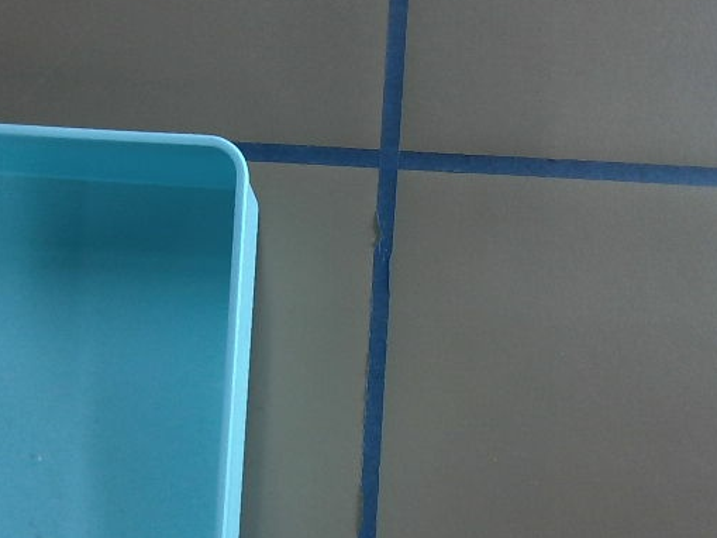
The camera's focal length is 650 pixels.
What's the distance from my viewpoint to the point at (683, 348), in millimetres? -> 362 millimetres
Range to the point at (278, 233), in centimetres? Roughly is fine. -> 36 centimetres
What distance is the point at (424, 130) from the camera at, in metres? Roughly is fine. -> 0.36 metres
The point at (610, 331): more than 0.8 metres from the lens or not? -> No
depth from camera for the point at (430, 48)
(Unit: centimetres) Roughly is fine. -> 36 centimetres
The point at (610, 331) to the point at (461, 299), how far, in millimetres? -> 85 millimetres
